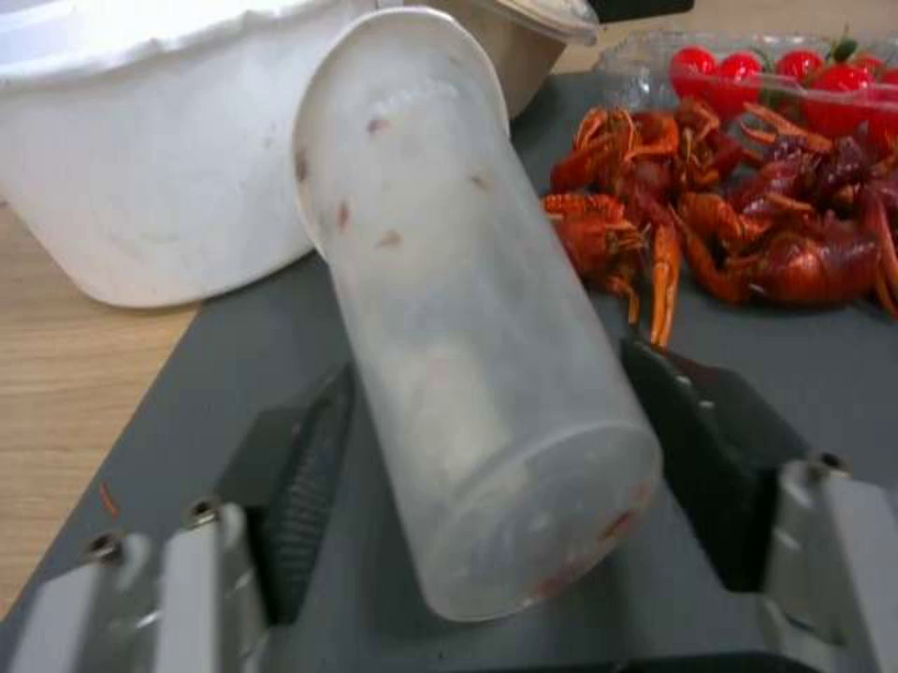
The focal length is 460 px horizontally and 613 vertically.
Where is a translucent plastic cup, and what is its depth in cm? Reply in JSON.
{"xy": [468, 308], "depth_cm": 10.2}
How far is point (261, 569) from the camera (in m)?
0.089
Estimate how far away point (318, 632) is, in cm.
11.9
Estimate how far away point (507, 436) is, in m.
0.088
